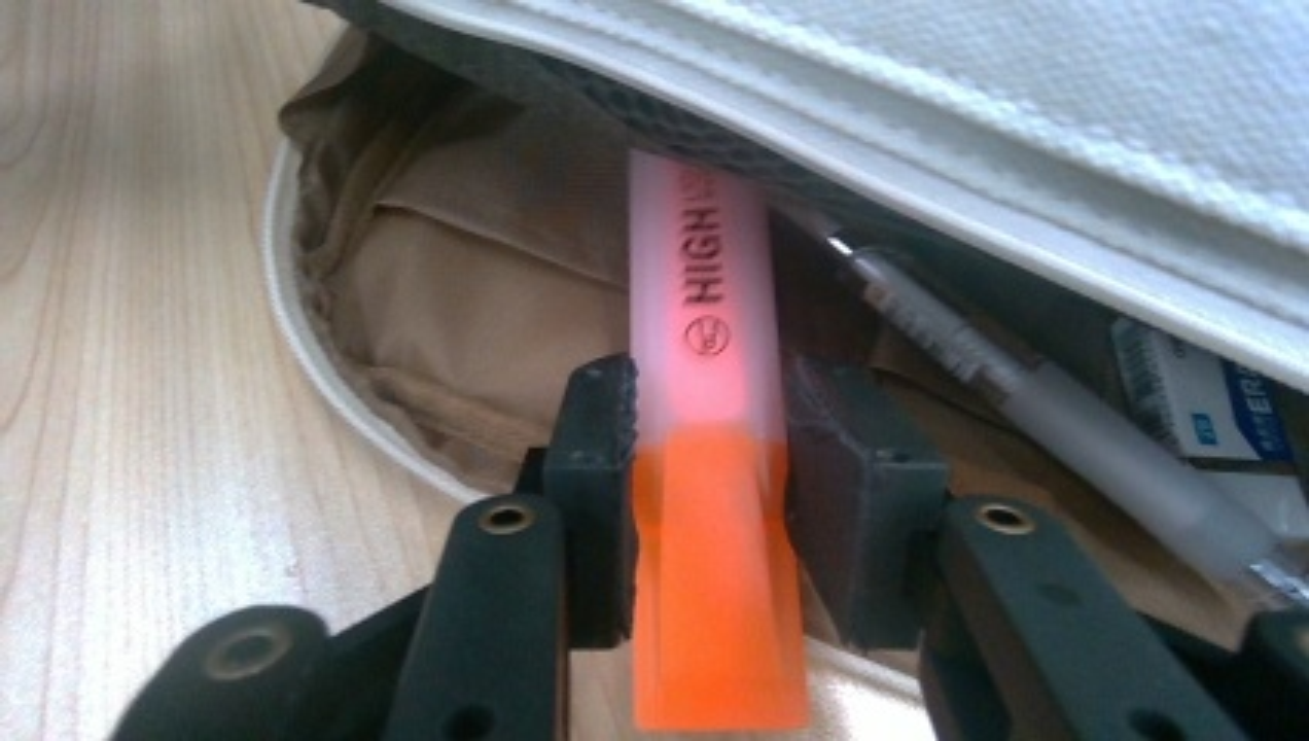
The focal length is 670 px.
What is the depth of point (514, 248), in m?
0.136
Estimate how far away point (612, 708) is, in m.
0.108
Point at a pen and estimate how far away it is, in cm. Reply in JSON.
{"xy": [1205, 529], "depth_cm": 9.9}
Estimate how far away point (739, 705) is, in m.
0.078
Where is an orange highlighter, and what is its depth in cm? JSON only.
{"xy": [714, 631], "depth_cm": 8.0}
